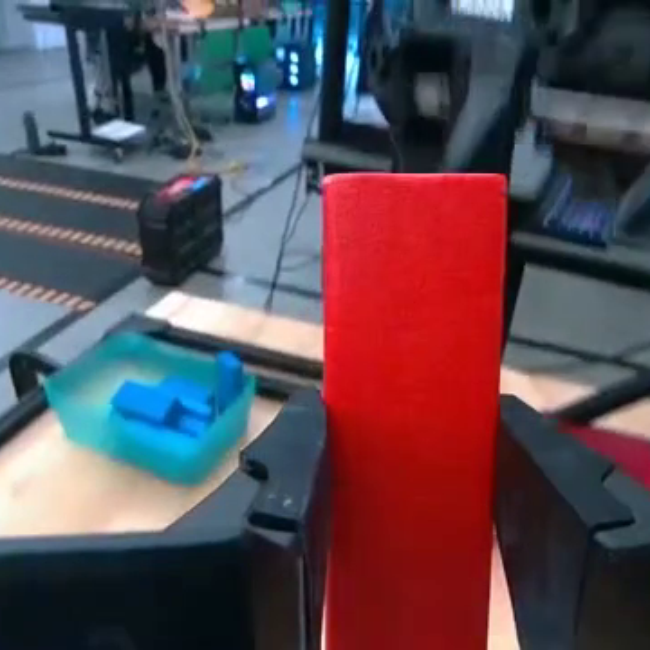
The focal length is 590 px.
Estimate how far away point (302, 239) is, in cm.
329.4
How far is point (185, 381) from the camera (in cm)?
64.6
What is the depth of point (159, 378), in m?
0.68
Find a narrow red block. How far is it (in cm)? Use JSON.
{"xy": [414, 226], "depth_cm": 9.6}
